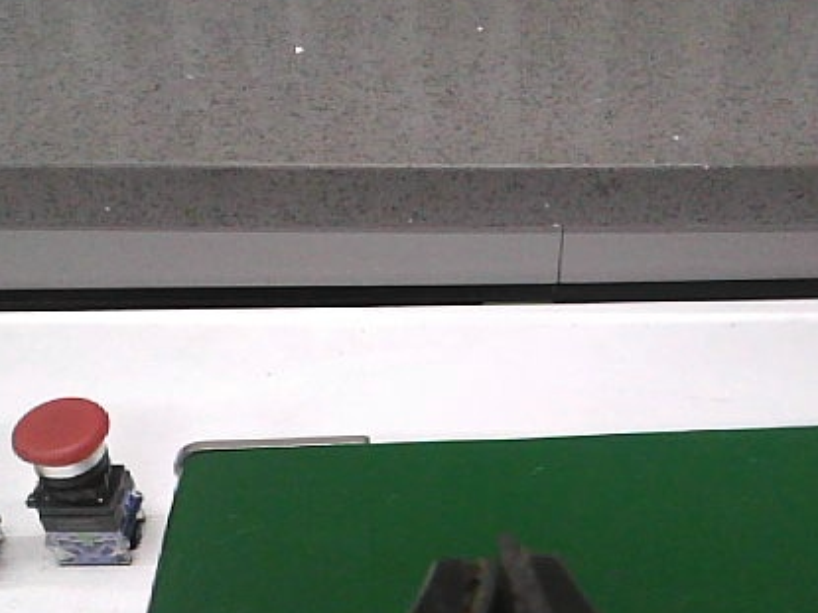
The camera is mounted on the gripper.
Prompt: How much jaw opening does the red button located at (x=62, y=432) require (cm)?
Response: roughly 4 cm

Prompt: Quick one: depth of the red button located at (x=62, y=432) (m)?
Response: roughly 0.41 m

